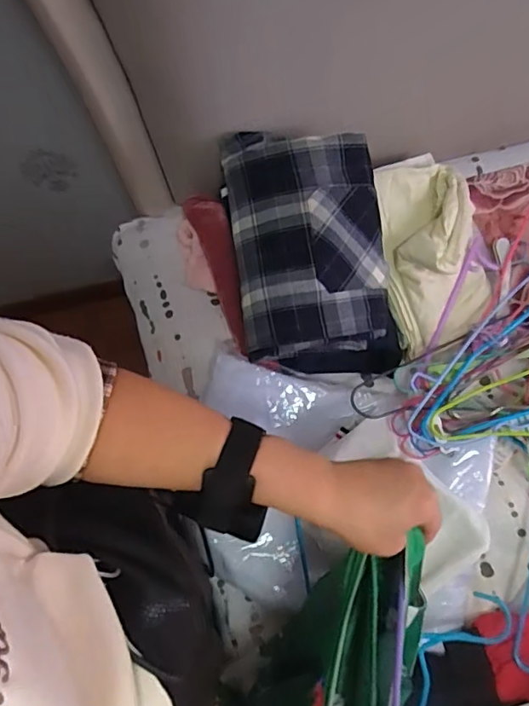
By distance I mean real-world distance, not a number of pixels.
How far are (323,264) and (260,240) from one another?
0.260ft

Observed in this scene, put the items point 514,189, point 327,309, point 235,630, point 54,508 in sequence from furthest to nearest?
1. point 514,189
2. point 235,630
3. point 327,309
4. point 54,508

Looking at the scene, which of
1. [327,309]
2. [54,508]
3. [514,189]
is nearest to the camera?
[54,508]

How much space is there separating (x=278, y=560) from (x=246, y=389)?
0.699 ft

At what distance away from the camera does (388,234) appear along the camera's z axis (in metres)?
0.70

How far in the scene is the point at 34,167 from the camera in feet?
3.16

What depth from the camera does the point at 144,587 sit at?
1.132 ft

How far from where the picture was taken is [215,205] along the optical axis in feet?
2.34

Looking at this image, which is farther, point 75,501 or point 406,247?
point 406,247

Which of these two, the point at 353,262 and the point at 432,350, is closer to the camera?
the point at 353,262

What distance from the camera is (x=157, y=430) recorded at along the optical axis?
1.123ft

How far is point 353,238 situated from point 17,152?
2.083ft

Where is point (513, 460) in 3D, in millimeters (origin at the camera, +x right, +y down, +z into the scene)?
(335, 144, 699)

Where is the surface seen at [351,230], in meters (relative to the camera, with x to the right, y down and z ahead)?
(0.101, -0.142, 0.619)

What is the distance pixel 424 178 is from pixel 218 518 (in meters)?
0.54

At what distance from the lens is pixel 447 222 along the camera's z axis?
2.238 feet

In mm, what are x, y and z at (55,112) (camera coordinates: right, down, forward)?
(-323, -373, 862)

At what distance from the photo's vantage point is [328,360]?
2.206 feet

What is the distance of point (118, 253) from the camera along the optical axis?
838 millimetres

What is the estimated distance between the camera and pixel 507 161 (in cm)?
83.6

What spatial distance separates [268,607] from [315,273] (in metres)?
0.41

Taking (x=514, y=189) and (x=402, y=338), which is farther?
(x=514, y=189)

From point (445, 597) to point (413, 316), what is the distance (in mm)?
349
